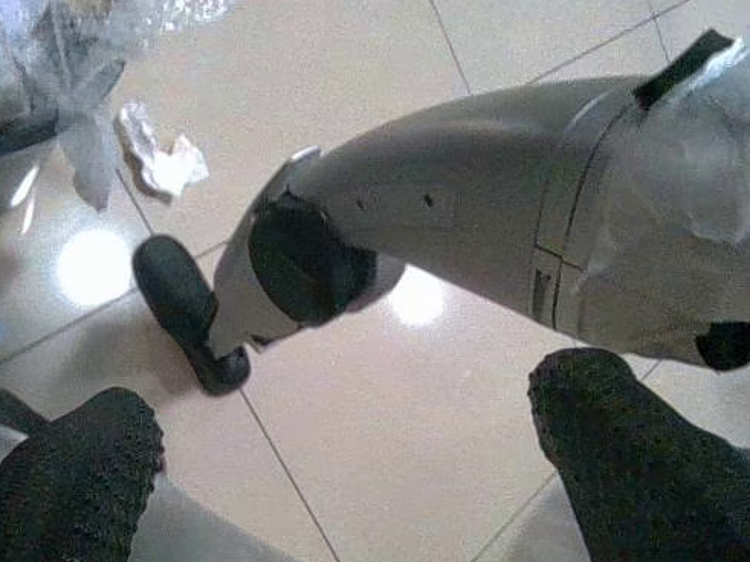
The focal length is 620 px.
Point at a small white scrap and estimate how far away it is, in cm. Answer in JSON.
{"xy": [167, 170], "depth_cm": 63.3}
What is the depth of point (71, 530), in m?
0.07
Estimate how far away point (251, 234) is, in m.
0.37
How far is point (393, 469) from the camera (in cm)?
76.4
